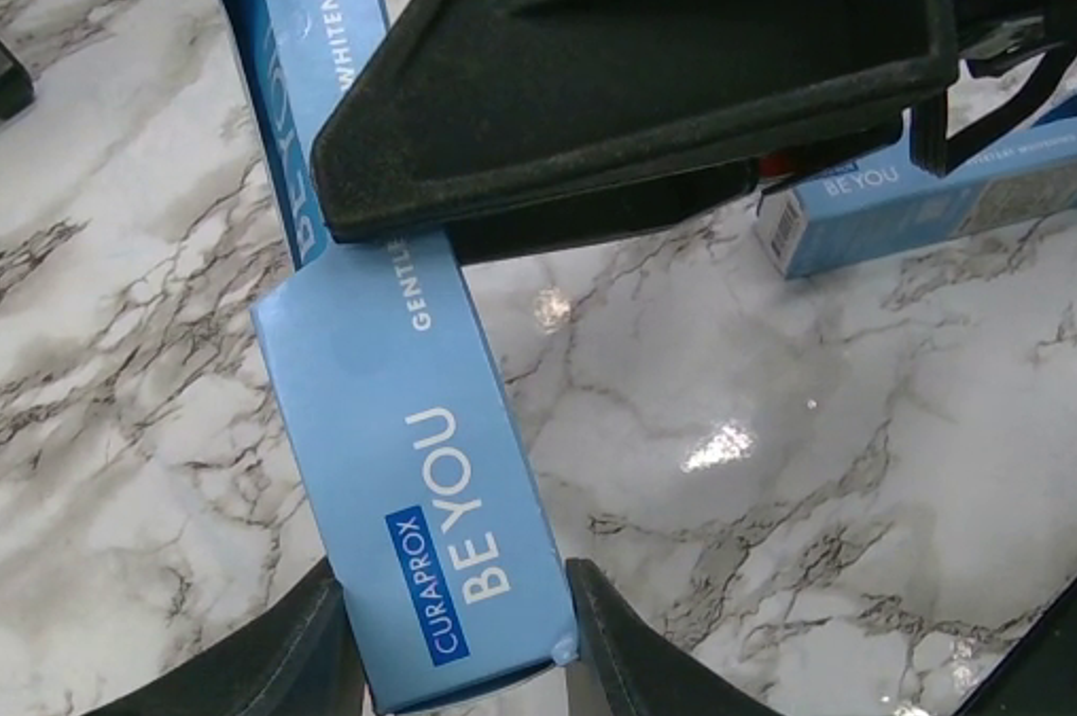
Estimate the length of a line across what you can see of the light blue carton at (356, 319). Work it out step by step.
True size ~ 3.1 cm
Opposite edges: (263, 349), (466, 285)
Size in the image = sqrt((466 - 263)**2 + (349 - 285)**2) = 213 px
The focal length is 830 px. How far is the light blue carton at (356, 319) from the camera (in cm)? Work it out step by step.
Distance from the camera = focal length * true size / size in the image = 830 * 3.1 / 213 = 12.1 cm
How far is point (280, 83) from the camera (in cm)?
12.4
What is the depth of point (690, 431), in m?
0.312
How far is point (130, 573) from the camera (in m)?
0.296
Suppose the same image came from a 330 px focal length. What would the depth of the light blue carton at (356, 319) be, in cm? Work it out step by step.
Distance from the camera = focal length * true size / size in the image = 330 * 3.1 / 213 = 4.8 cm
